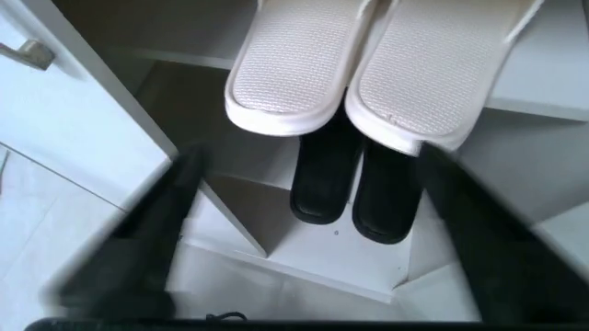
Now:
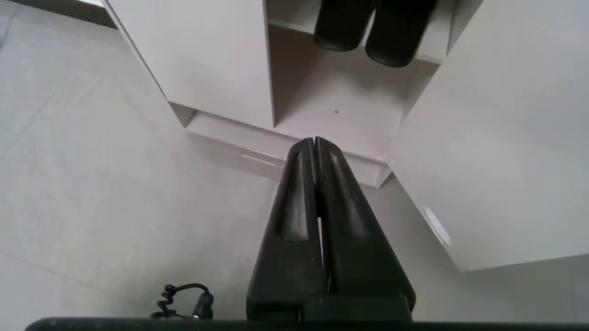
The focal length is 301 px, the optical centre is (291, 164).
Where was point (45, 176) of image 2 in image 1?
[42, 290]
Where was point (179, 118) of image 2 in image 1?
hidden
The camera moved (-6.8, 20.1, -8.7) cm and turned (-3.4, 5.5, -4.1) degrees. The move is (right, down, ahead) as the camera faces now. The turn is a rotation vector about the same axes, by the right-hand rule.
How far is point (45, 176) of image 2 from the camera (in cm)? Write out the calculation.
In image 1: (42, 290)
Lens distortion: small
Corrected for the turn = (42, 290) rotated by (3.4, -5.5, 4.1) degrees = (-13, 260)
Parallax in y = 260 - 176 = 84 px
Pixels from centre = 260 - 164 = 96 px
Depth = (focal length * move down - pixels from centre * move ahead) / parallax = (301 * 20.1 - 96 * (-8.7)) / 84 = (6050.1 - (-835.2)) / 84 = 6885.3 / 84 = 82.0 cm
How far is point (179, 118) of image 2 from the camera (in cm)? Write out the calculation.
In image 1: hidden, so can't triangulate
Depth by eye ≈ 81.8 cm
